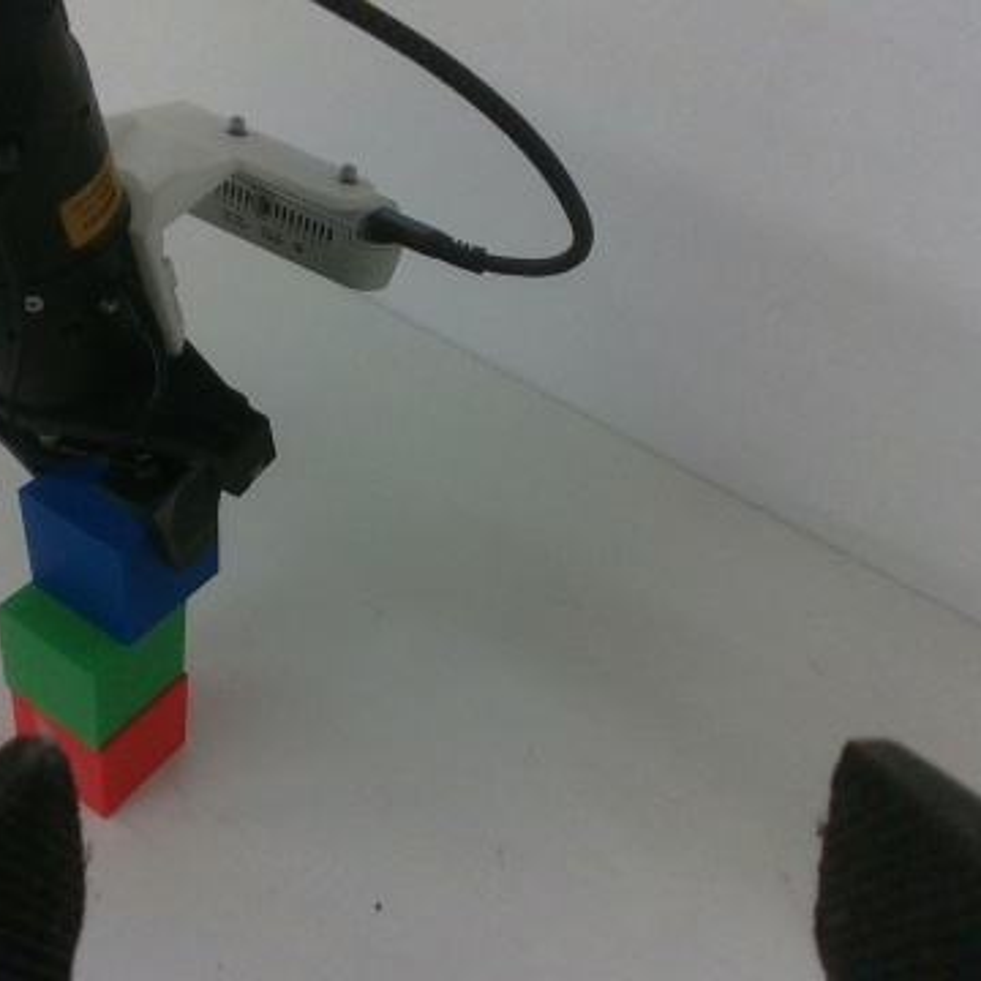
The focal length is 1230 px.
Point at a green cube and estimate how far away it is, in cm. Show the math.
Pixel: (94, 679)
Opposite edges: (5, 658), (172, 681)
Apparent span = √((172 - 5)² + (681 - 658)²) = 169 px
Actual span ≈ 6.5 cm
Depth = focal length · actual span / apparent span = 1230 · 6.5 / 169 = 47.3 cm
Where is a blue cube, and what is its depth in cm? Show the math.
Pixel: (99, 568)
Opposite edges: (23, 488), (179, 606)
Apparent span = √((179 - 23)² + (606 - 488)²) = 196 px
Actual span ≈ 7.2 cm
Depth = focal length · actual span / apparent span = 1230 · 7.2 / 196 = 45.2 cm
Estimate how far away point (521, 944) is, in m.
0.51
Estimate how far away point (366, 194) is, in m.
0.38
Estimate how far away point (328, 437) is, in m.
0.70
